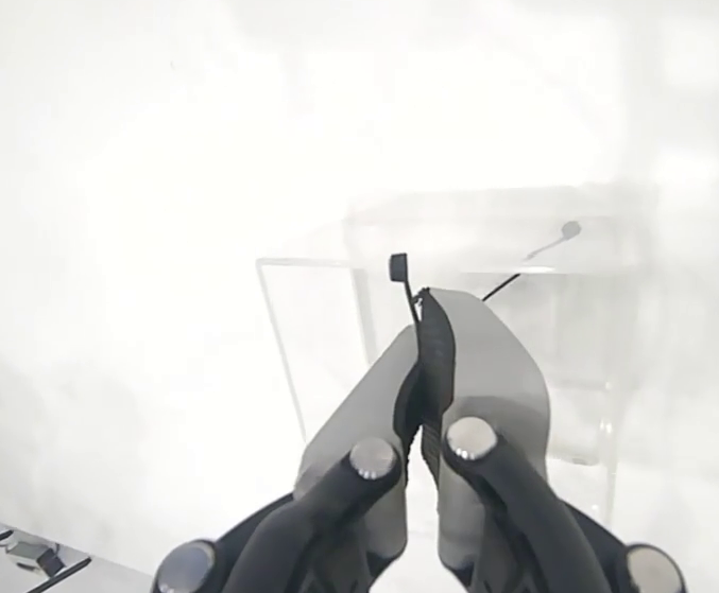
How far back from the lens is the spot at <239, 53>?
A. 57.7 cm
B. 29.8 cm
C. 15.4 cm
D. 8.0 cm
C
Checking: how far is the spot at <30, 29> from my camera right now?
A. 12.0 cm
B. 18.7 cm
B
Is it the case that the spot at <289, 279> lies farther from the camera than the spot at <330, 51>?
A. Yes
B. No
A
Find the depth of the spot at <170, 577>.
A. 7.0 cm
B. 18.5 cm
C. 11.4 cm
A
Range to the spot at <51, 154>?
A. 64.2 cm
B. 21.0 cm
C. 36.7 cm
B
